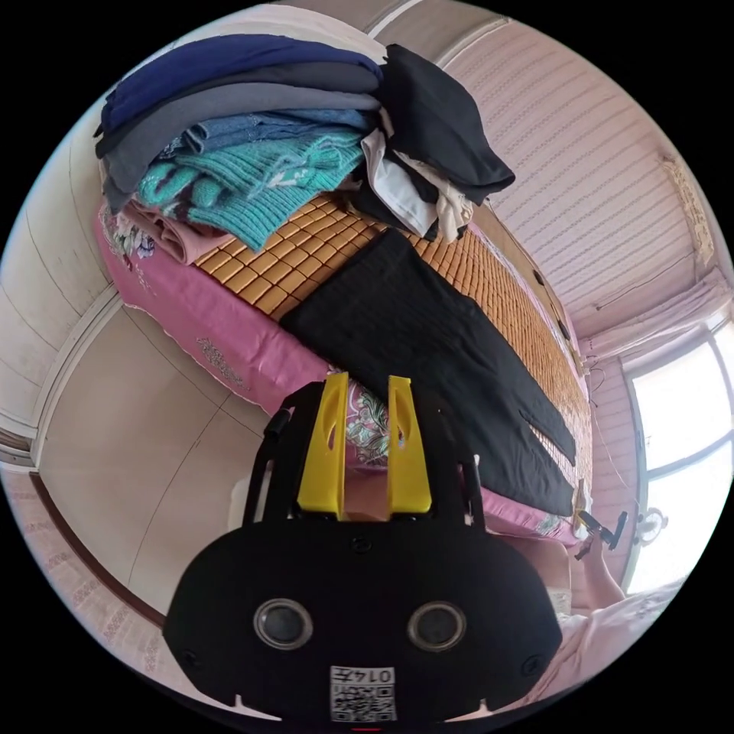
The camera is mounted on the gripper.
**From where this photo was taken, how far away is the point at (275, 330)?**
about 24.1 centimeters

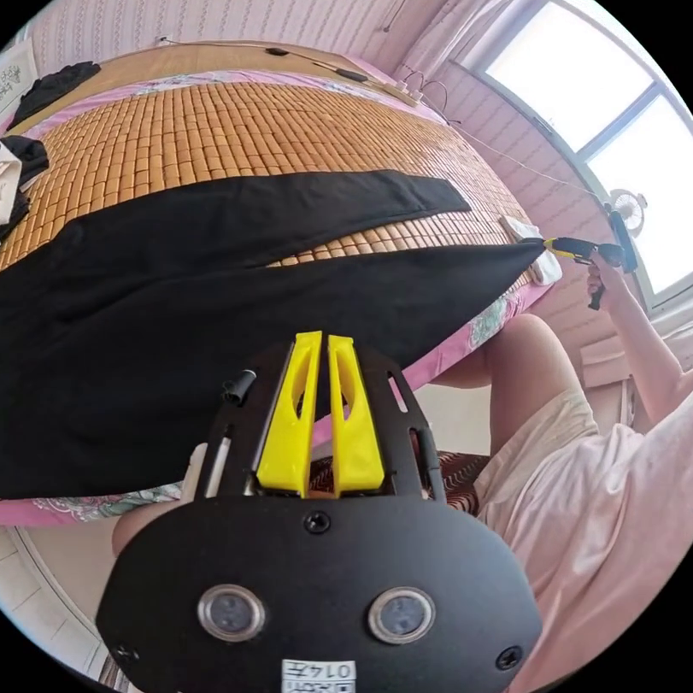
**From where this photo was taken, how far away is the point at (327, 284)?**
about 26.8 centimeters

